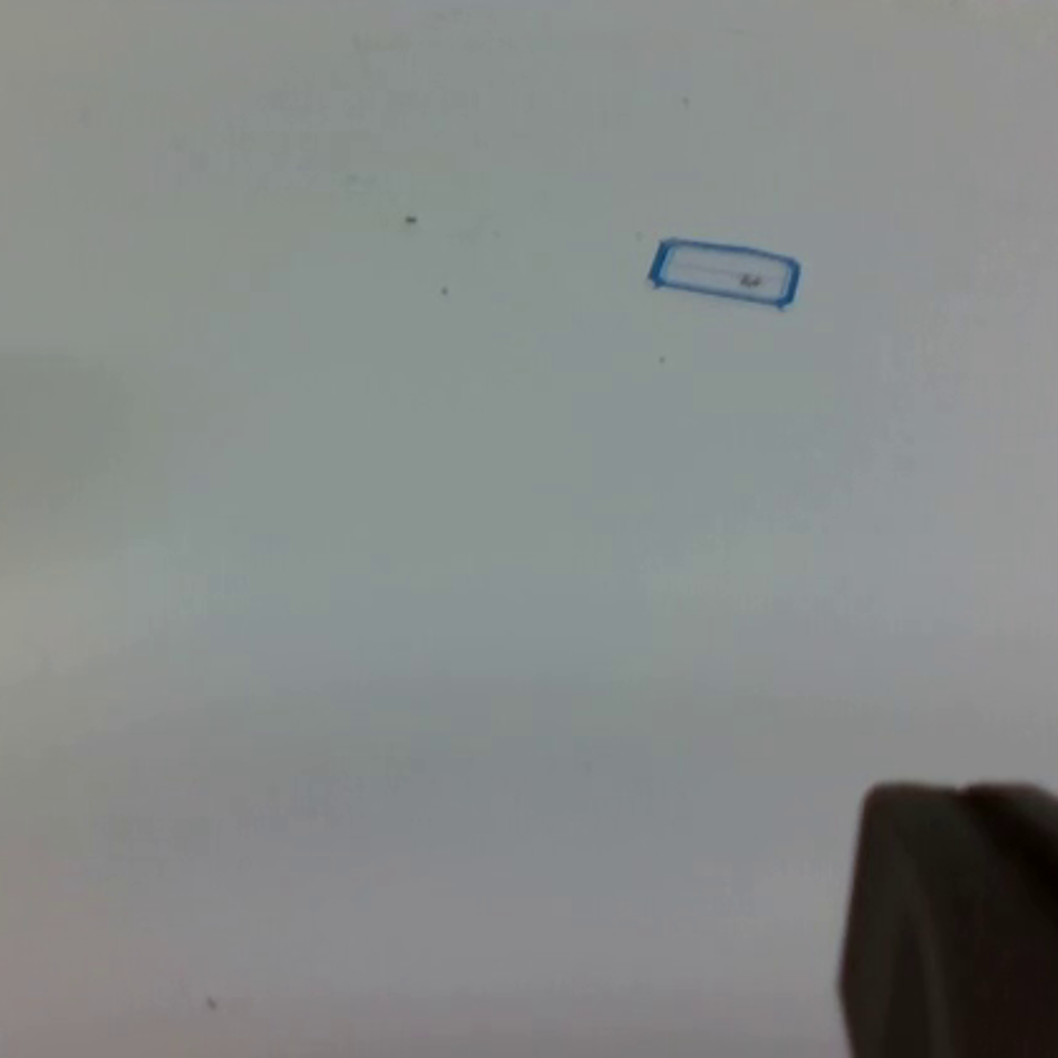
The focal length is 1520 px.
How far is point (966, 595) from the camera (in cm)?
31.0
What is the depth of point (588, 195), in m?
0.422
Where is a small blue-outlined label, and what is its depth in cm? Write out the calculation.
Position in the image: (719, 270)
Edges: (655, 258), (796, 284)
Apparent size = sqrt((796 - 655)^2 + (284 - 258)^2) = 143 px
True size ≈ 3.6 cm
Depth = focal length * true size / apparent size = 1520 * 3.6 / 143 = 38.3 cm
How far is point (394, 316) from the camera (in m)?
0.383
